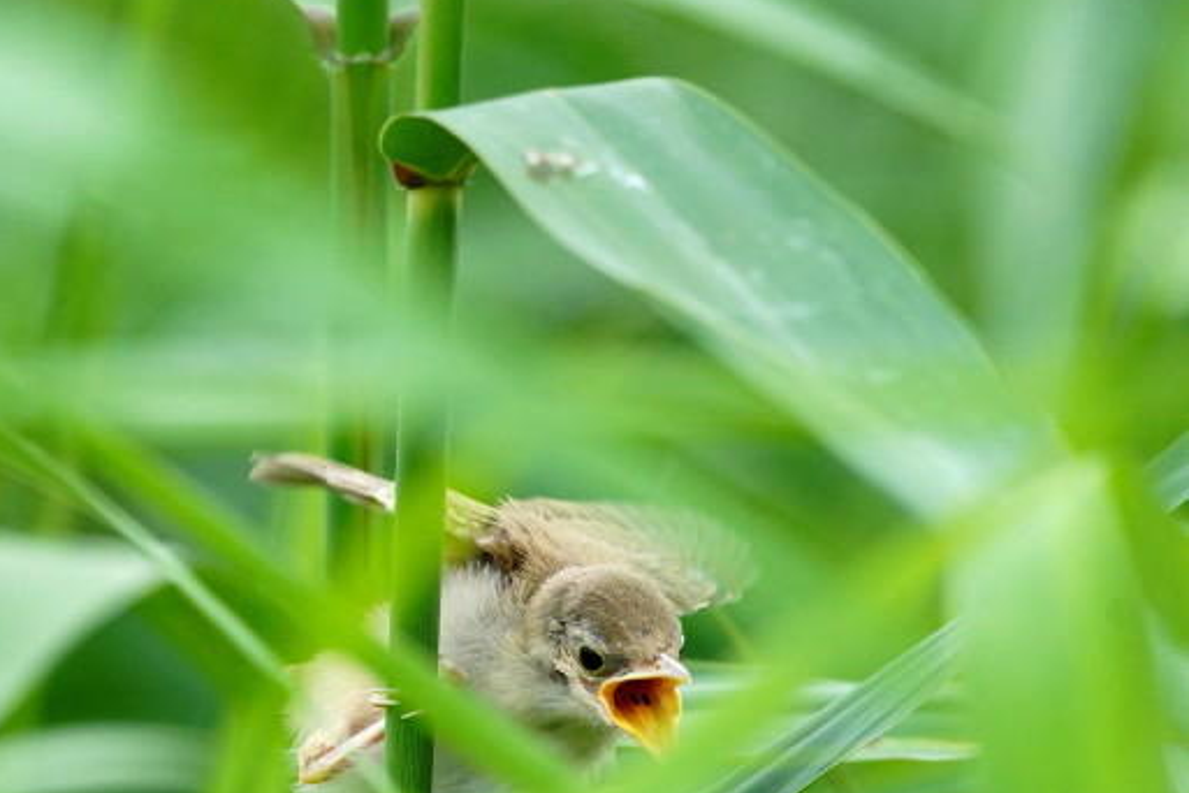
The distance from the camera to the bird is 51.0cm.
